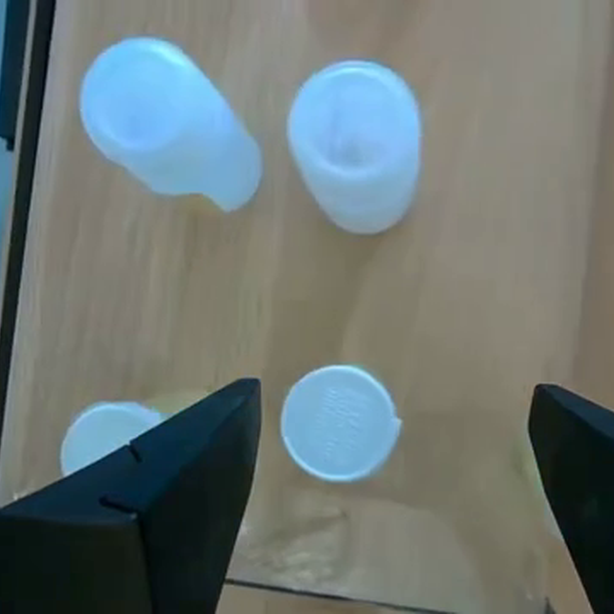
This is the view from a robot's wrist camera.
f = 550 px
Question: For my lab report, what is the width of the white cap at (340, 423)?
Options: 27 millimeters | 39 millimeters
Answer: 27 millimeters

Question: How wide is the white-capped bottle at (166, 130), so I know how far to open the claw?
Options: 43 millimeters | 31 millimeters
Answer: 31 millimeters

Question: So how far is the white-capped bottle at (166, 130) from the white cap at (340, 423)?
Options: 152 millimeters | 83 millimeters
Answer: 83 millimeters

